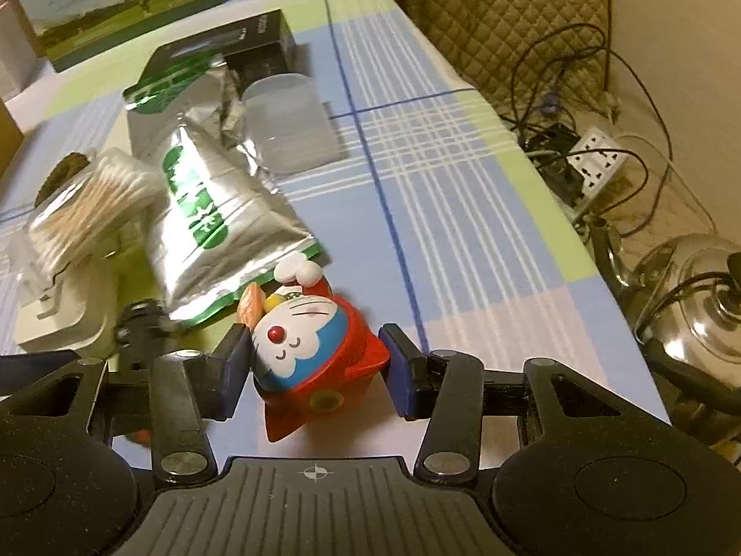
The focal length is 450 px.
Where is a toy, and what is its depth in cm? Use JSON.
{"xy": [317, 357], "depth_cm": 11.9}
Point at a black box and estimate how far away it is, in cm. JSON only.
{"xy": [257, 45], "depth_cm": 32.7}
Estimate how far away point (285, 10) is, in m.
0.48
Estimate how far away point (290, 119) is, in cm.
32.3
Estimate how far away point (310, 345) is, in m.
0.12
